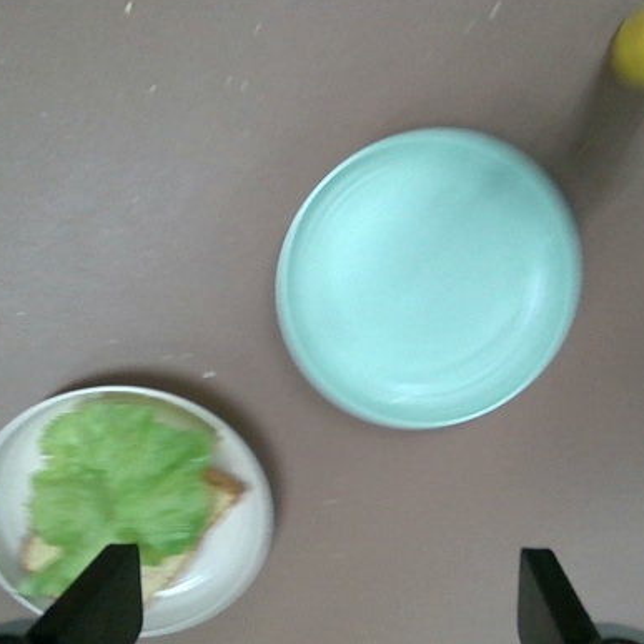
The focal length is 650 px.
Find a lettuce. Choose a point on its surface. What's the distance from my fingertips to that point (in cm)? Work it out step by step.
Where the fingertips would meet: at (337, 561), depth: about 16.4 cm
Lettuce: at (122, 475), depth: about 44.5 cm
Forward = object depth - fingertip depth = 44.5 - 16.4 = 28.1 cm
Right of the fingertips: about -16.8 cm
Down from the fingertips: about 4.3 cm
Distance = sqrt(forward^2 + right^2 + down^2) = sqrt(28.1^2 + (-16.8)^2 + 4.3^2) = 33.0 cm
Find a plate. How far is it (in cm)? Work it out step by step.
Pixel: (430, 267)
Edges: (288, 349), (566, 210)
Size in the image = sqrt((566 - 288)^2 + (349 - 210)^2) = 311 px
True size: about 20.4 cm
Distance from the camera = focal length * true size / size in the image = 650 * 20.4 / 311 = 42.6 cm
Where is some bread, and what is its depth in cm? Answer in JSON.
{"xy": [37, 553], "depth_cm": 45.3}
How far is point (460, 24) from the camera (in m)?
0.406
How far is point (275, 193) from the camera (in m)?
0.423
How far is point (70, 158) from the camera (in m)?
0.403
